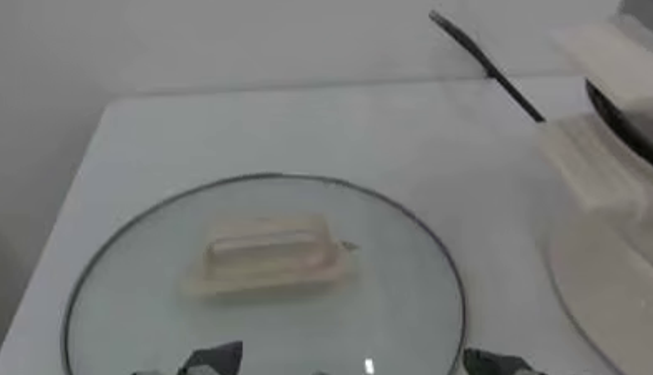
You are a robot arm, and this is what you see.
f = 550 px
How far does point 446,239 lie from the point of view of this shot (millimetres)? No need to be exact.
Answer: 433 mm.
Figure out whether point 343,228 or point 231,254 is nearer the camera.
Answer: Point 231,254.
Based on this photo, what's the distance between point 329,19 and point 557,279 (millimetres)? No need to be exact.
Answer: 361 mm.
